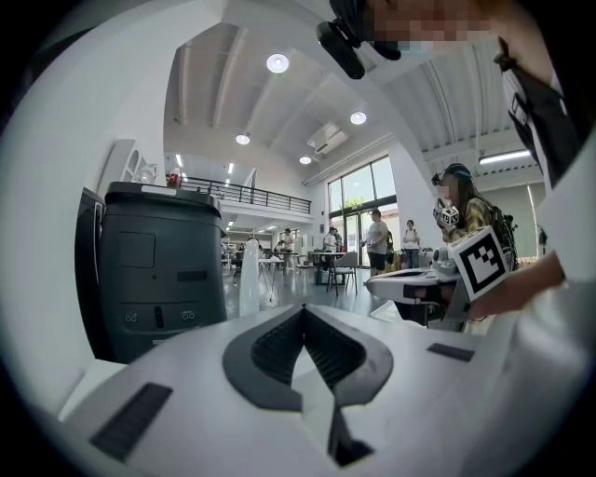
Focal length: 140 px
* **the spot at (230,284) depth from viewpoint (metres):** 2.73
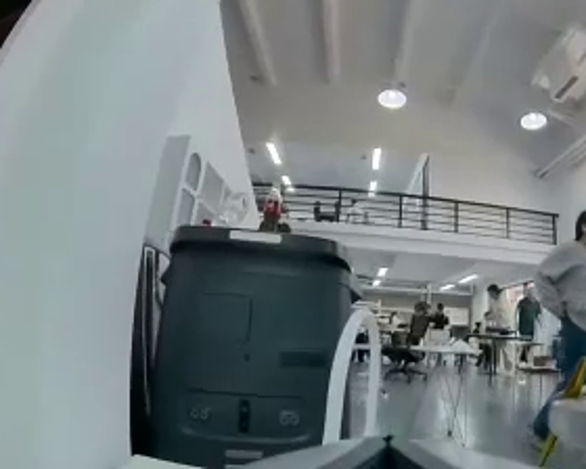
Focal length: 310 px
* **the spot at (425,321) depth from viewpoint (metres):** 3.63
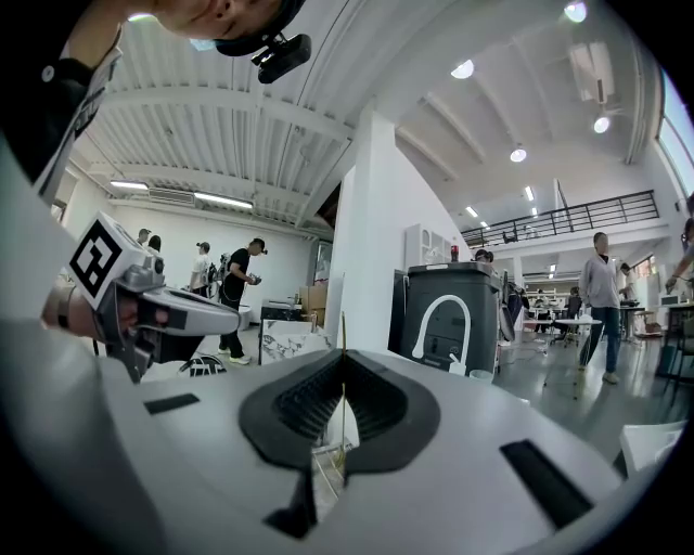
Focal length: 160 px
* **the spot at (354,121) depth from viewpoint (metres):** 1.35
